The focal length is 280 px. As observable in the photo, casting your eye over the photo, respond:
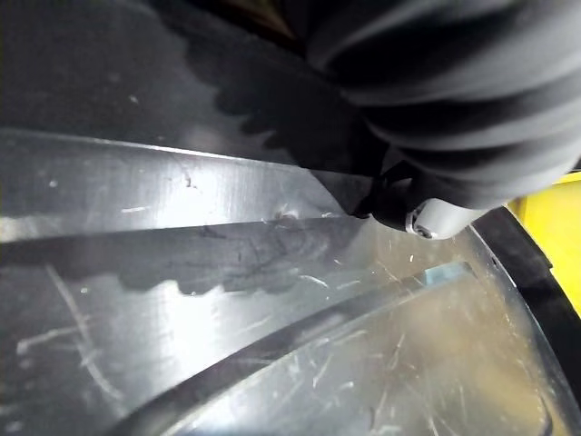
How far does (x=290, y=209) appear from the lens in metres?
0.098

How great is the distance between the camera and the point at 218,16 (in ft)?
0.211

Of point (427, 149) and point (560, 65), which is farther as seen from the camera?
point (427, 149)

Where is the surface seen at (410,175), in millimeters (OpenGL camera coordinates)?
(45, 23, -113)

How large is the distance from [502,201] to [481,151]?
2.3 centimetres

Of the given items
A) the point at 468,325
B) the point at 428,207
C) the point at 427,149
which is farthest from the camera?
the point at 468,325

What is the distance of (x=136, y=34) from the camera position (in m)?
0.060

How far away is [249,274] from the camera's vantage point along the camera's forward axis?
0.083m

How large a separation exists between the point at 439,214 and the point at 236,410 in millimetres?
85

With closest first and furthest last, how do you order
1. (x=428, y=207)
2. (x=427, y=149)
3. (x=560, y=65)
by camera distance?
(x=560, y=65), (x=427, y=149), (x=428, y=207)

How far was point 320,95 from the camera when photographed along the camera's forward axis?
3.49 inches

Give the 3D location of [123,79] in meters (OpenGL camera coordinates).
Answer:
(-0.039, 0.035, -0.064)

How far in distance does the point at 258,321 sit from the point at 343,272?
0.131 feet

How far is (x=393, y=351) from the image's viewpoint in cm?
10.2

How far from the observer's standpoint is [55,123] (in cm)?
6.2

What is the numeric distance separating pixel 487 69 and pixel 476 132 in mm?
14

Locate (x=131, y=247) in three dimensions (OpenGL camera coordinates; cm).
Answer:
(-3.9, -0.3, -6.8)

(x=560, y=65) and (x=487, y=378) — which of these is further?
(x=487, y=378)

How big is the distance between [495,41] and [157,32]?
6.6 centimetres

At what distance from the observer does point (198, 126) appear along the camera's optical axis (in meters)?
0.078

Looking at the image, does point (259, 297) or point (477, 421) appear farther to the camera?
point (477, 421)

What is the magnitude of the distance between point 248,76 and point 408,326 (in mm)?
103

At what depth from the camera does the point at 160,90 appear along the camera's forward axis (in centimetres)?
6.9
